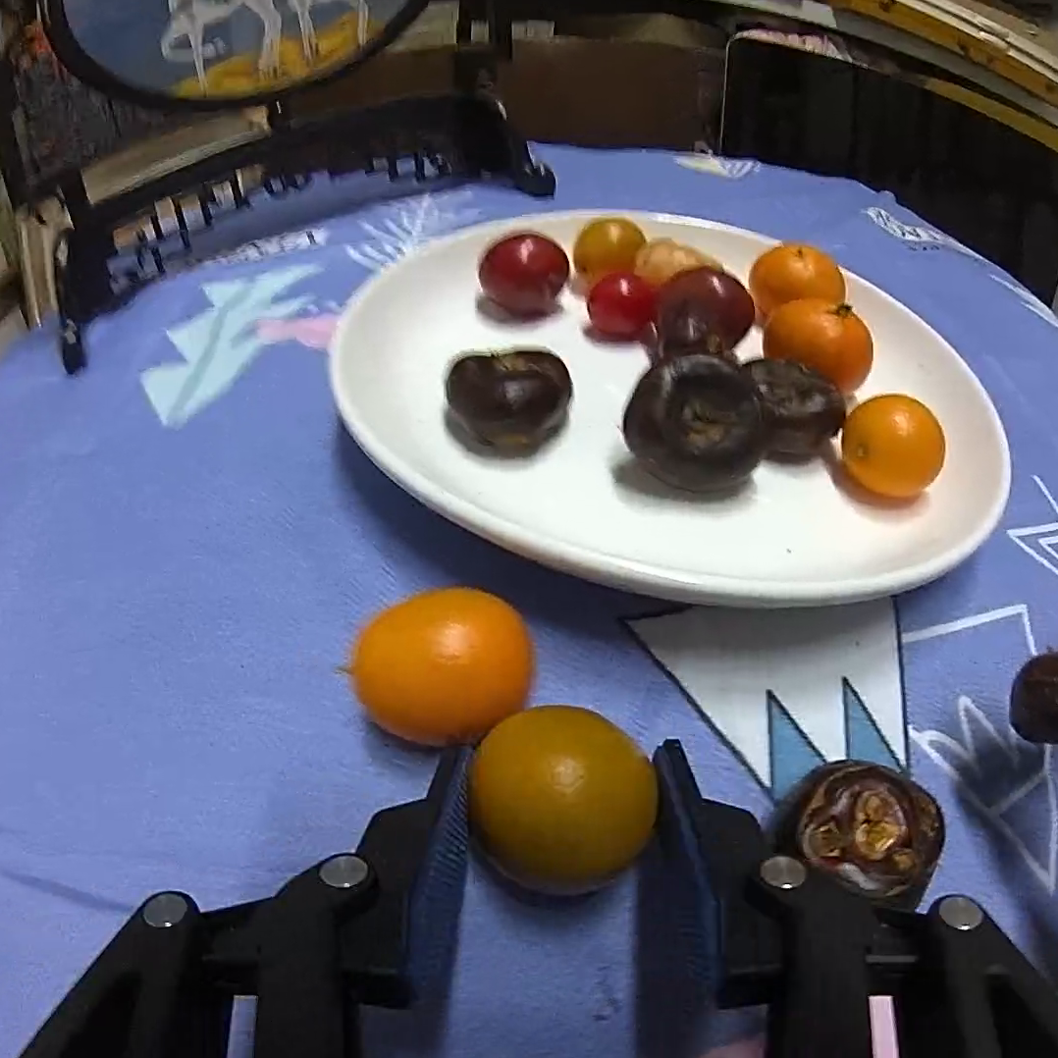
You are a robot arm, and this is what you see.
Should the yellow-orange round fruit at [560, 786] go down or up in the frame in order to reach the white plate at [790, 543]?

up

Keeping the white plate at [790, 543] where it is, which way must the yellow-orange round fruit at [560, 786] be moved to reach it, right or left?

right

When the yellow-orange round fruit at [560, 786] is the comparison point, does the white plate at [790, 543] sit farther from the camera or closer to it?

farther

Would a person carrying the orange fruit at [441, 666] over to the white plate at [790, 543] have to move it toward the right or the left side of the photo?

right

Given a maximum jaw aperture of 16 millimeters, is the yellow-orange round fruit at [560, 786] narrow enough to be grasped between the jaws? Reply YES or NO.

NO

